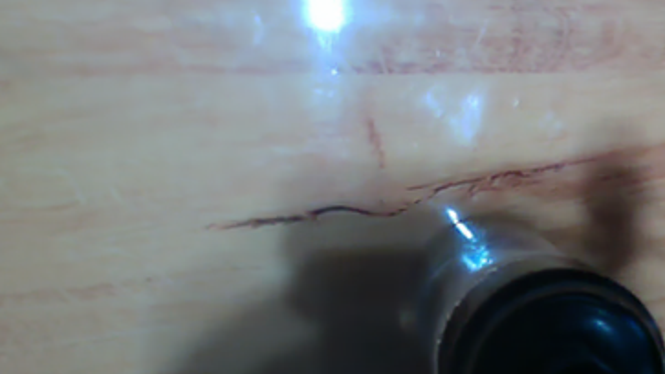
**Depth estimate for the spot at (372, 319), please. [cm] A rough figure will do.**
roughly 34 centimetres

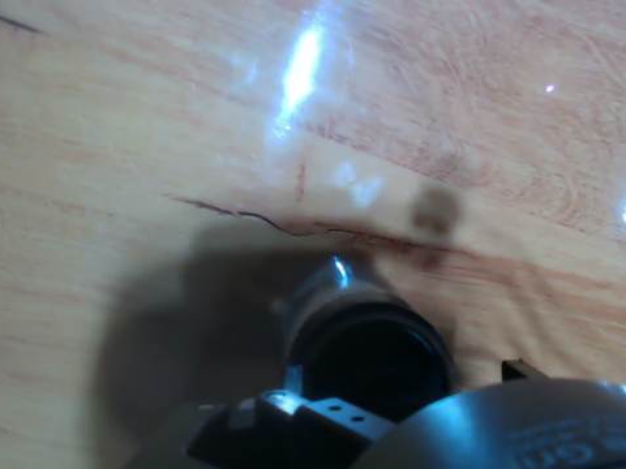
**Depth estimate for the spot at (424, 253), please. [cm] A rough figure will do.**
roughly 33 centimetres

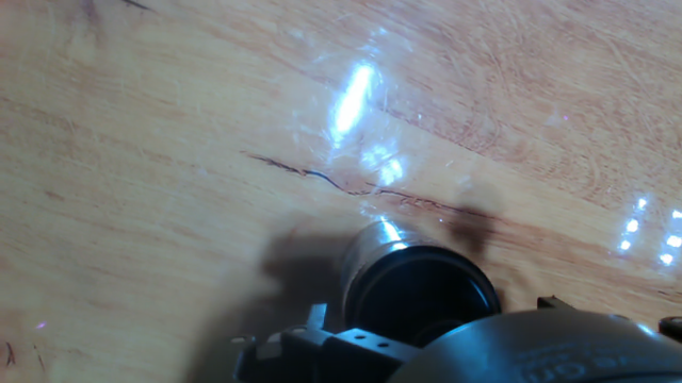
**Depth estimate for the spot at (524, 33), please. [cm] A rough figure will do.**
roughly 30 centimetres

